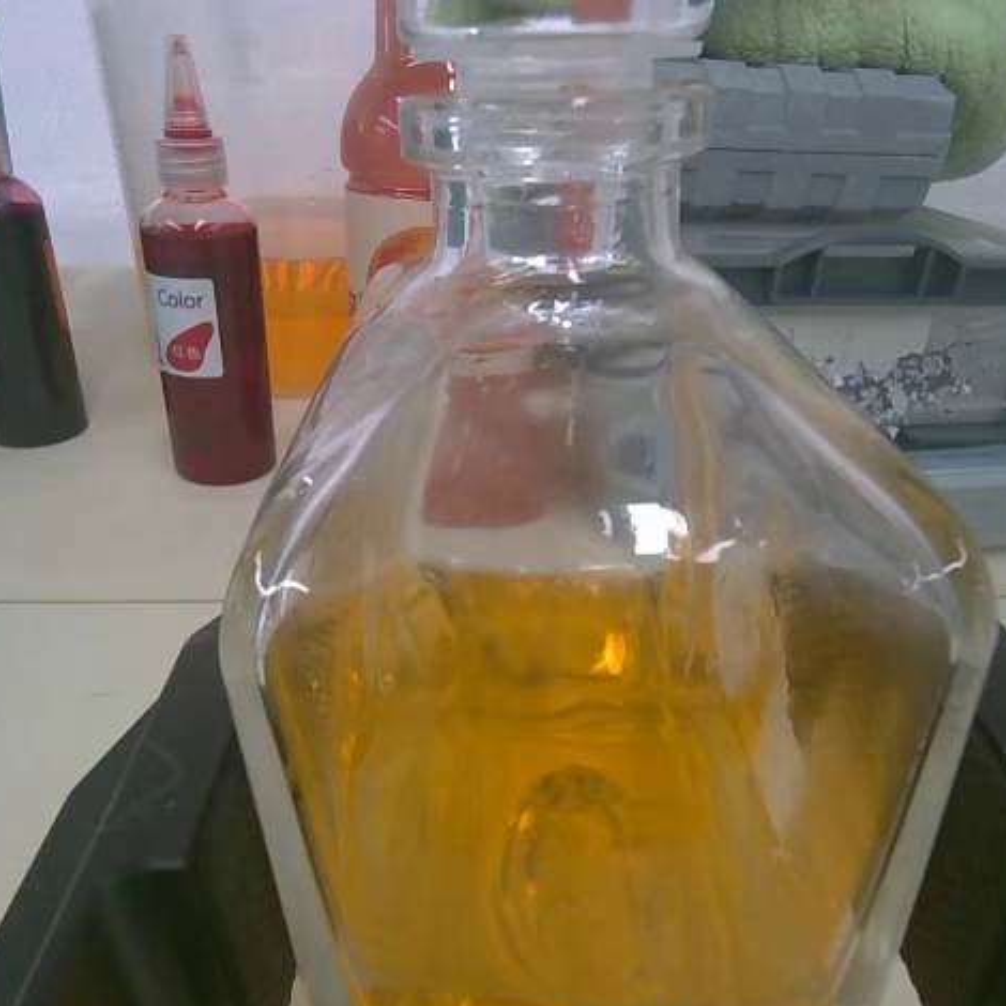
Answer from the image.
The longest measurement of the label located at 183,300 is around 33 millimetres.
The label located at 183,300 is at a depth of 282 millimetres.
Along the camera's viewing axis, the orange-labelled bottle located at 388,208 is 252 millimetres out.
